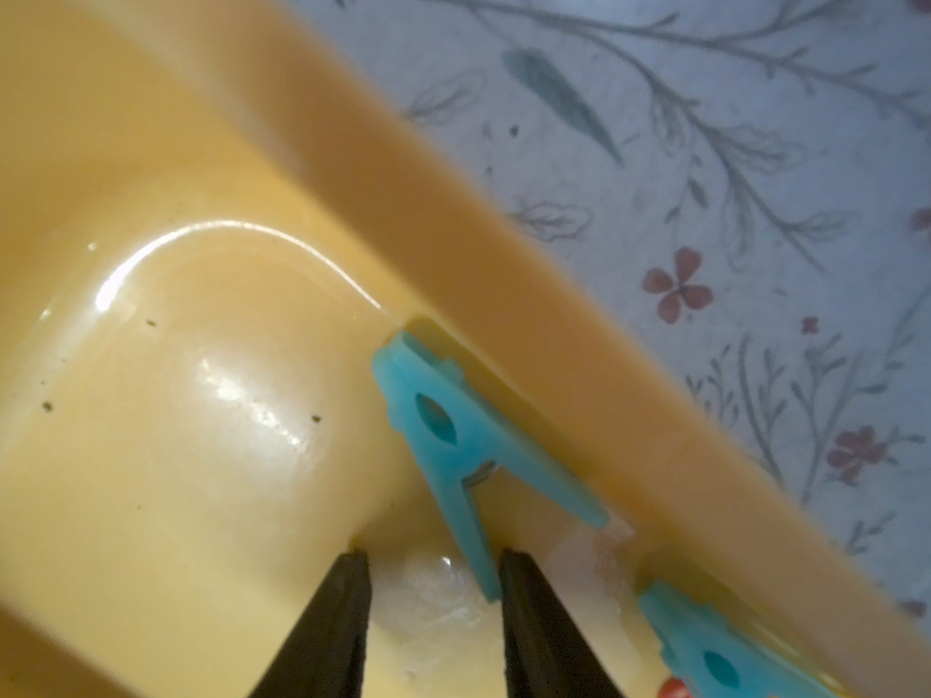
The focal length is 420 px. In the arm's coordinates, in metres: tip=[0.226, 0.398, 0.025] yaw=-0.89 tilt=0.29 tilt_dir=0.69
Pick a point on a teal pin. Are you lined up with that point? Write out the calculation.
Teal pin: at (461, 453)
Going straight down, the gripper lands at: (435, 570)
Offset right in the picture ≈ 0.005 m
Offset up in the picture ≈ 0.033 m
Picture right, in the arm's axes = (cos(yaw), sin(yaw)) = (cos(-0.89), sin(-0.89)) = (0.629, -0.777)
Picture up, in the arm's axes = (-sin(yaw), cos(yaw)) = (0.777, 0.629)
Move = offset right × picture right + offset up × picture up = 0.005 × (0.629, -0.777) + 0.033 × (0.777, 0.629) = (0.029, 0.017) m
Target = tip + move = (0.226, 0.398) + (0.029, 0.017) = (0.255, 0.415) m
Length of the move = √(0.029² + 0.017²) = 0.034 m
Lined up (within 0.02 m)? 0.034 ≥ 0.02, so no
